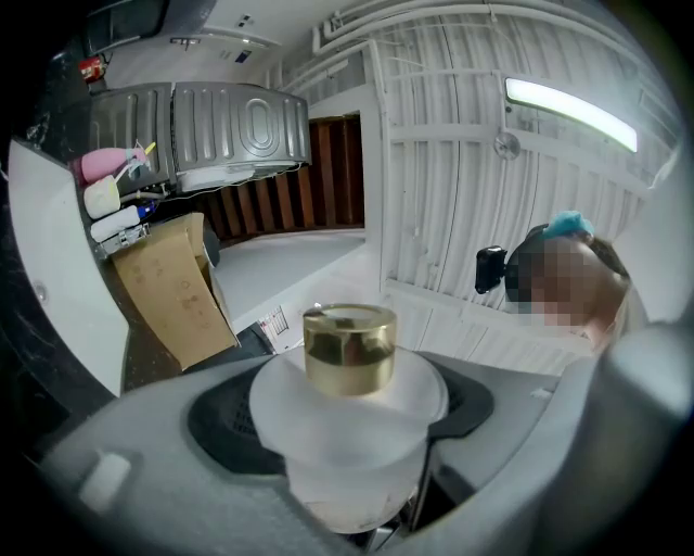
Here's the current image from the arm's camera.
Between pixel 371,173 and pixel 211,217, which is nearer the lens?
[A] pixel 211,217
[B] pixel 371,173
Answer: B
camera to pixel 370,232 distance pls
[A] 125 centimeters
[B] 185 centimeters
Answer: B
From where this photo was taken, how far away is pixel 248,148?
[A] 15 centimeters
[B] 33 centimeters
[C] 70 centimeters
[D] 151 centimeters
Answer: C
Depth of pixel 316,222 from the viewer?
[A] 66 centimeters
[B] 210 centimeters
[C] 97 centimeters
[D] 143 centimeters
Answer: B
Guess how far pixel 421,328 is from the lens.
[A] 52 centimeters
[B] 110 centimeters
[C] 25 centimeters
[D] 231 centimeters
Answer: D
